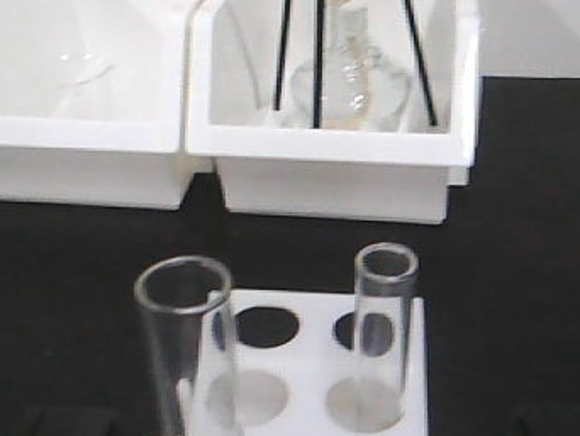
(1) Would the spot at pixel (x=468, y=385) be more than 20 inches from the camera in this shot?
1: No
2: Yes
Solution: 1
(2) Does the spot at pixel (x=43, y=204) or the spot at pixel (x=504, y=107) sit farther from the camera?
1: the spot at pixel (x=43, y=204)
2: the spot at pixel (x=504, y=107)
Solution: 2
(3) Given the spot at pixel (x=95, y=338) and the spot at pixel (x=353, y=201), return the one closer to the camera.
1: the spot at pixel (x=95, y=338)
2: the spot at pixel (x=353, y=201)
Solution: 1
